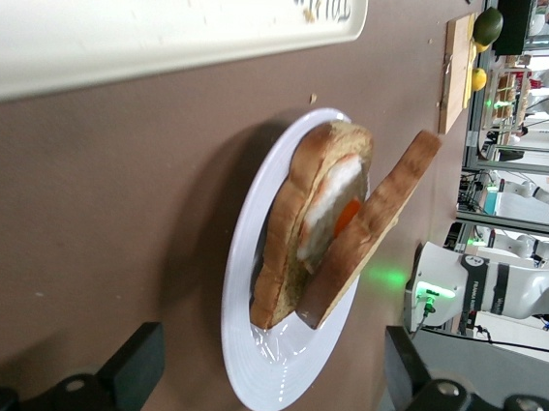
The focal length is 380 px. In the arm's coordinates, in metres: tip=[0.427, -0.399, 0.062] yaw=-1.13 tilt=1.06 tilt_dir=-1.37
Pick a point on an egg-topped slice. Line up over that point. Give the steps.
Egg-topped slice: pixel (310, 220)
Where the gripper would land: (165, 306)
Offset right in the picture ≈ 0.082 m
Offset up in the picture ≈ 0.029 m
Picture right, in the arm's axes = (cos(yaw), sin(yaw)) = (cos(-1.13), sin(-1.13)) = (0.427, -0.904)
Picture up, in the arm's axes = (-sin(yaw), cos(yaw)) = (0.904, 0.427)
Move = offset right · picture right + offset up · picture up = 0.082 · (0.427, -0.904) + 0.029 · (0.904, 0.427) = (0.061, -0.062) m
New position = tip + move = (0.427, -0.399) + (0.061, -0.062) = (0.488, -0.461) m
Length of the move = √(0.061² + (-0.062)²) = 0.087 m
Lined up to begin with (within 0.02 m)? 0.087 ≥ 0.02, so no
